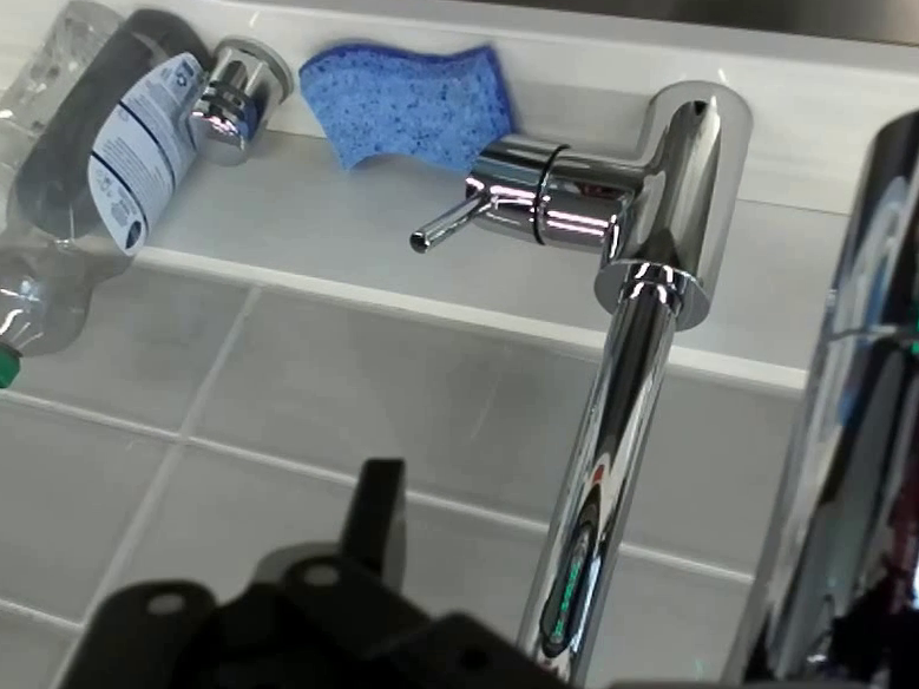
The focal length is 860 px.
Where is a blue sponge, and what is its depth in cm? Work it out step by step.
Position in the image: (399, 100)
Opposite edges: (310, 106), (511, 110)
Span in pixels = √((511 − 310)² + (110 − 106)²) = 201 px
Real span ≈ 11.0 cm
Depth = focal length × real span / span in pixels = 860 × 11.0 / 201 = 47.1 cm
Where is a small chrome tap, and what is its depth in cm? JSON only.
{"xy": [635, 210], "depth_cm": 39.1}
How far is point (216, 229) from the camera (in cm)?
50.2
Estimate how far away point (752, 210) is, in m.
0.469
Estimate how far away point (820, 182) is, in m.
0.445
